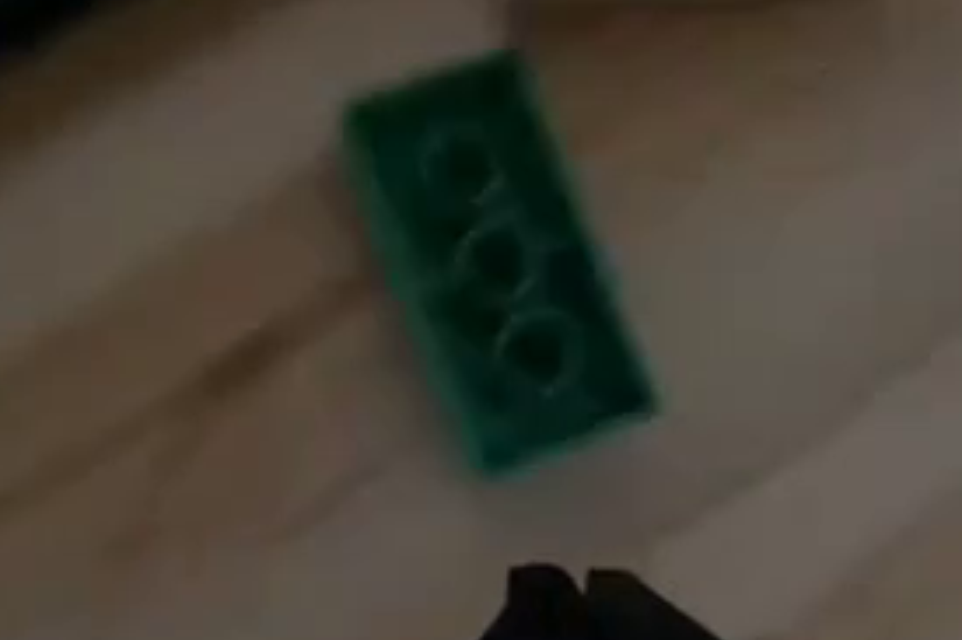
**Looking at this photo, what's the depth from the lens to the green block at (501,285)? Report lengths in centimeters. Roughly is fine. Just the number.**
18

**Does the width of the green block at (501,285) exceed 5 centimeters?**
no

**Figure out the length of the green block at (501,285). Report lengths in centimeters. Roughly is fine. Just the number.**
6

